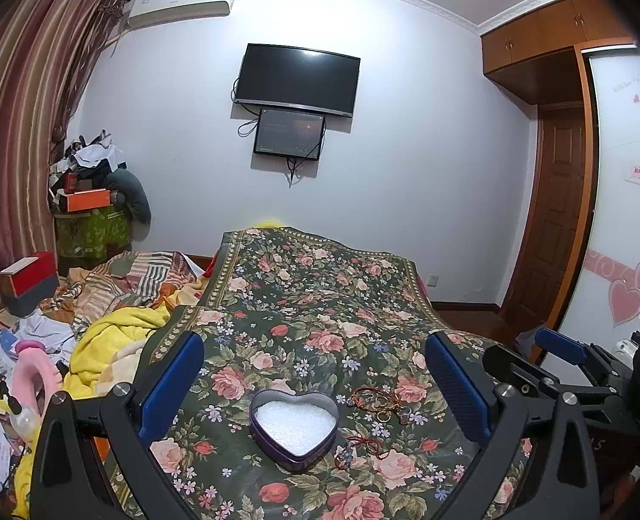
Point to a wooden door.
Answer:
[557,214]

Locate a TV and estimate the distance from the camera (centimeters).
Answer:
(297, 79), 133.4 centimeters

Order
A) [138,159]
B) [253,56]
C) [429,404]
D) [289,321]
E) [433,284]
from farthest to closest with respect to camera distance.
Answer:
1. [433,284]
2. [138,159]
3. [253,56]
4. [289,321]
5. [429,404]

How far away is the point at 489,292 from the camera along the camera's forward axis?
2.07 m

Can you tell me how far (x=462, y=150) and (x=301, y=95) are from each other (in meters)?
1.21

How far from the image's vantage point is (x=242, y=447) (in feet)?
0.72

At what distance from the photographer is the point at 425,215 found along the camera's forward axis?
176.4 cm

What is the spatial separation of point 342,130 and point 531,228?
1738 millimetres

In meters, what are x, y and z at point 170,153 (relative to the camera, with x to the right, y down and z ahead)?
(-0.976, -0.694, 1.422)

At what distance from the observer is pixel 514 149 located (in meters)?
1.66

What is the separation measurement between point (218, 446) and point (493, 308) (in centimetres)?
259.0

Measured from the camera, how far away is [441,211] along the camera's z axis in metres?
1.77

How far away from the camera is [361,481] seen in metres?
0.20

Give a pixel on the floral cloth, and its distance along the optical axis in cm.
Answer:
(313, 326), 45.0 cm

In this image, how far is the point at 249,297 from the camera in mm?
664

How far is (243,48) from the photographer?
1.26 meters

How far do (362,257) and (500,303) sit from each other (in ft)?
6.28

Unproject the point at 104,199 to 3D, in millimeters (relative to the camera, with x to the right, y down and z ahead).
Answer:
(-1211, -341, 1084)

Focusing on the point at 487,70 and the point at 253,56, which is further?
the point at 487,70

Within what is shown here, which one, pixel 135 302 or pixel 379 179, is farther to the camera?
pixel 379 179

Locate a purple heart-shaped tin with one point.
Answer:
(294, 428)
